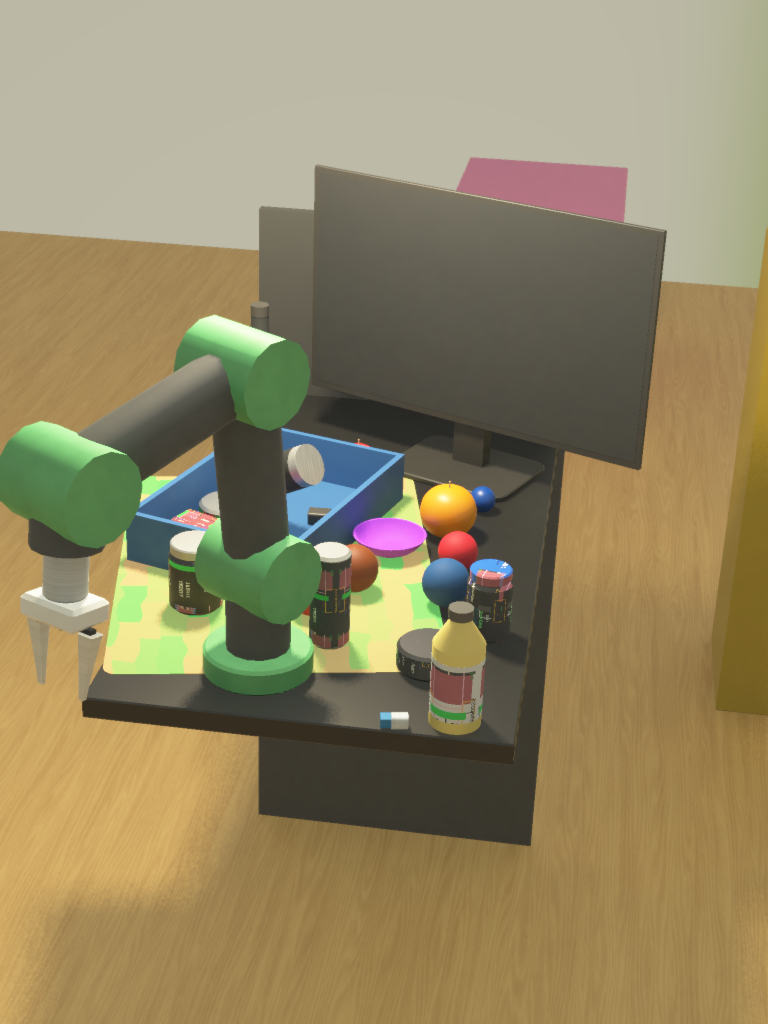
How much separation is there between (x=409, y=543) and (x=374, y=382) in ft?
1.285

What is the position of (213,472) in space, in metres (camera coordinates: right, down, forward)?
(-0.260, -0.060, 2.548)

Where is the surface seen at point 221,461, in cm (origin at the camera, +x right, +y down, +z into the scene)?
(-19.1, -5.9, 195.9)

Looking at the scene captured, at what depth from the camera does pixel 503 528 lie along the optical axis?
2517mm

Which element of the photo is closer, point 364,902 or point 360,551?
point 360,551

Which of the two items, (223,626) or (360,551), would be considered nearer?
(223,626)

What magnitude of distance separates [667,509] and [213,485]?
97.01 inches

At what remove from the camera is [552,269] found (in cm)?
248.7

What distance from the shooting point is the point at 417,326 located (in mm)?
2653

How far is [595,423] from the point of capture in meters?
2.540

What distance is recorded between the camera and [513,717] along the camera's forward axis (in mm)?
2041

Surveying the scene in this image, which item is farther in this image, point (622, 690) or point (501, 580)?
point (622, 690)

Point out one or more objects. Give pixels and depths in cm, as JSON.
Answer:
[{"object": "ball", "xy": [483, 498], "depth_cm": 254.1}, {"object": "monitor", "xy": [485, 322], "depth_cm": 258.2}]

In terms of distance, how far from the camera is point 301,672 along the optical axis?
2081 mm

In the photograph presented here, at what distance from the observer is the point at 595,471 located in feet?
16.409

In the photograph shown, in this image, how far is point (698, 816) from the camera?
3.434 m

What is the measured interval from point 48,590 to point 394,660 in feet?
1.713

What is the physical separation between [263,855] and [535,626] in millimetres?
710
